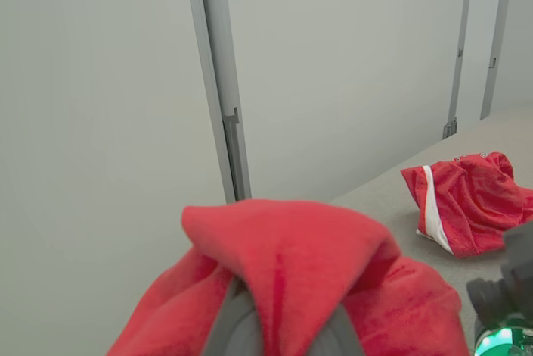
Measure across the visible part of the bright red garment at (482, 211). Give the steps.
True size ≈ 12.3 cm
Endpoints: (468, 155), (493, 250)
Size in pixels = sqrt((493 - 468)^2 + (250 - 155)^2) = 98 px
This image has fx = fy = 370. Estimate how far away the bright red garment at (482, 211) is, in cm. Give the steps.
Distance from the camera = focal length * true size / size in pixels = 370 * 12.3 / 98 = 46.4 cm
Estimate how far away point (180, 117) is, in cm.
68.7
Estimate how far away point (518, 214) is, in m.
0.466
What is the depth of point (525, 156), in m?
0.760
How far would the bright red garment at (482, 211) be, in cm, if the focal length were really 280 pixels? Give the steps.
Distance from the camera = focal length * true size / size in pixels = 280 * 12.3 / 98 = 35.1 cm
